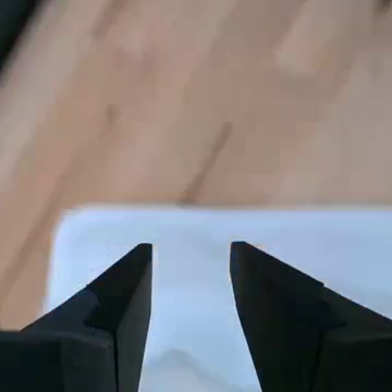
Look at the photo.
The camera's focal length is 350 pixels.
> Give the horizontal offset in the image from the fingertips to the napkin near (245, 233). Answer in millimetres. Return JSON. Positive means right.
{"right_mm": 41}
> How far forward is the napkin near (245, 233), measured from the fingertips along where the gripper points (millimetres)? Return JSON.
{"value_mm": 97}
